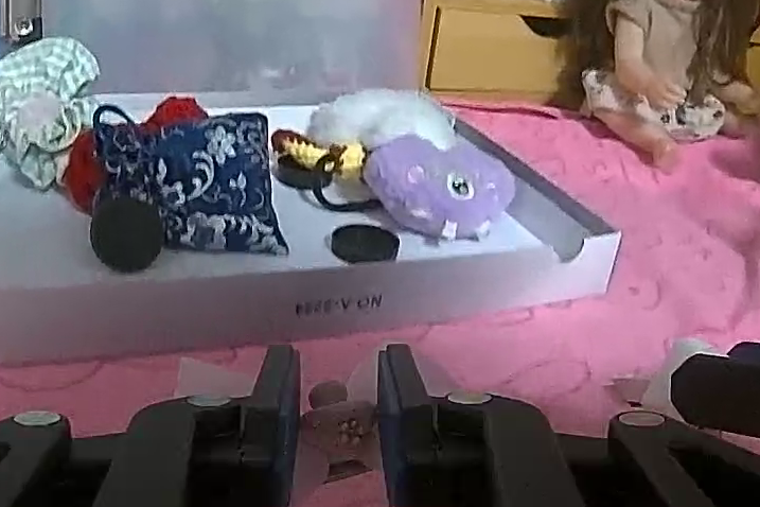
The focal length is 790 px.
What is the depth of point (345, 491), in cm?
24.3
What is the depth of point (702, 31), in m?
0.634
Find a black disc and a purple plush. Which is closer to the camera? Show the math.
Black disc: at (125, 229), depth ≈ 34.8 cm
Purple plush: at (431, 191), depth ≈ 40.2 cm
Depths: 34.8 < 40.2
Answer: black disc
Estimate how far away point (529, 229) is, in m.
0.438
